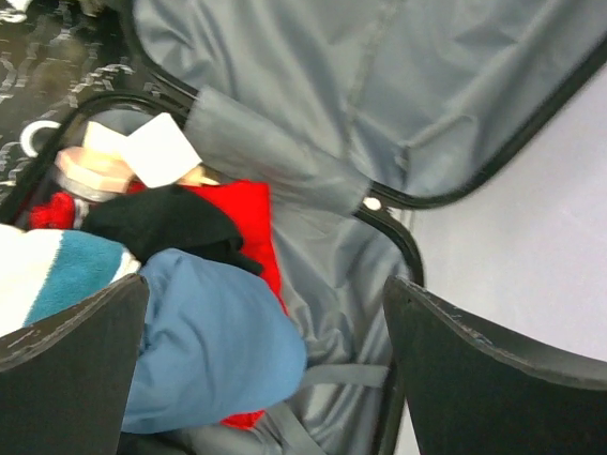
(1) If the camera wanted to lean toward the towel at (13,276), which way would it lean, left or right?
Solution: left
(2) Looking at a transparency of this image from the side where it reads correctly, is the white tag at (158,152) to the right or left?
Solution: left
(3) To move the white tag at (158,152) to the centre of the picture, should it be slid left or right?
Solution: right
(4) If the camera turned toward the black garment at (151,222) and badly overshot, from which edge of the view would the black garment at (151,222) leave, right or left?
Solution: right
